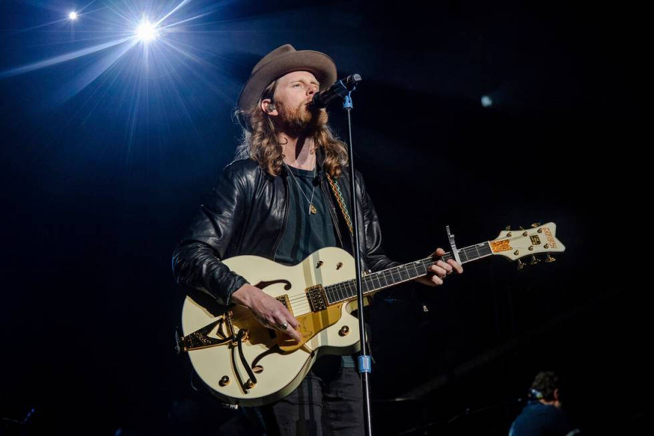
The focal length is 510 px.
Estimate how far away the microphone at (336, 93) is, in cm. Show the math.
Edges: (311, 106), (361, 77)
Actual size across the line of sight: about 27.8 cm
Apparent size = sqrt((361 - 311)^2 + (106 - 77)^2) = 58 px
Distance from the camera = focal length * actual size / apparent size = 510 * 27.8 / 58 = 244.4 cm
